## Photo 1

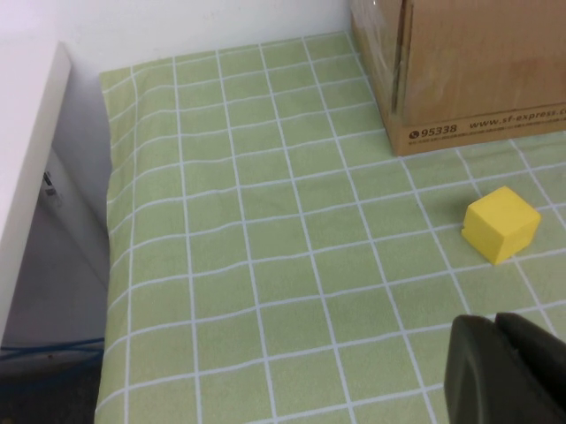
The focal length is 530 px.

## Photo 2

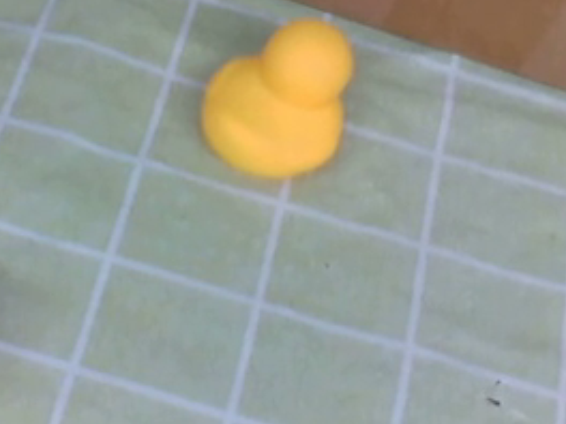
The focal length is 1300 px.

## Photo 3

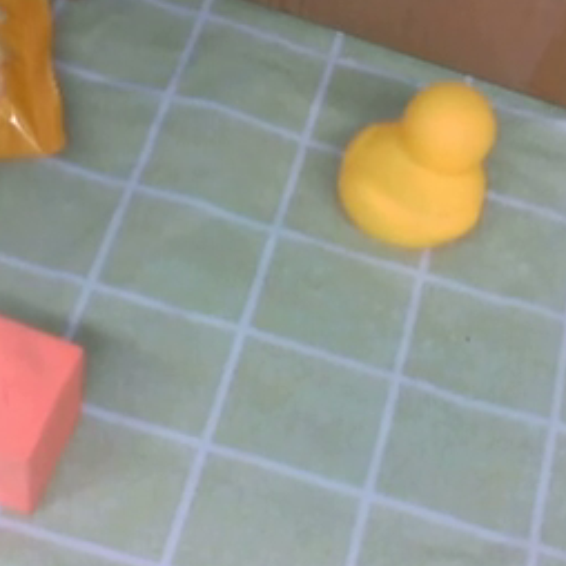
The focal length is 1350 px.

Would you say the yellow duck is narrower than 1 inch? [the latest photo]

No

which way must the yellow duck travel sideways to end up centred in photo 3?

Left

